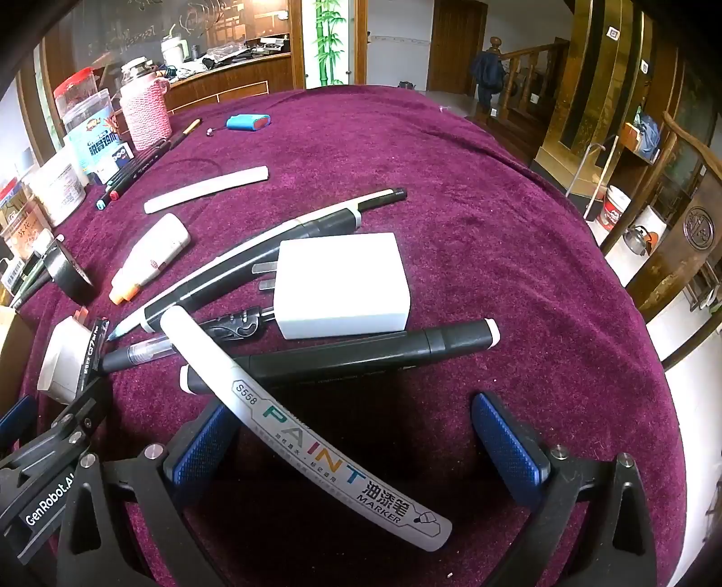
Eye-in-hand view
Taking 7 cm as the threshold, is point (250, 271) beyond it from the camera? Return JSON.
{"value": true}
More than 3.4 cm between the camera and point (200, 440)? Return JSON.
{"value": true}
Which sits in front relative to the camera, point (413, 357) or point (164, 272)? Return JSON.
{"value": "point (413, 357)"}
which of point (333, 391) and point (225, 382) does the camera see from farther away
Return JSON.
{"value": "point (333, 391)"}
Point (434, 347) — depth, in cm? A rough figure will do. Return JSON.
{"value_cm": 11}
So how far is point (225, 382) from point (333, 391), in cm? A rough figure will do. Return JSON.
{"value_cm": 5}
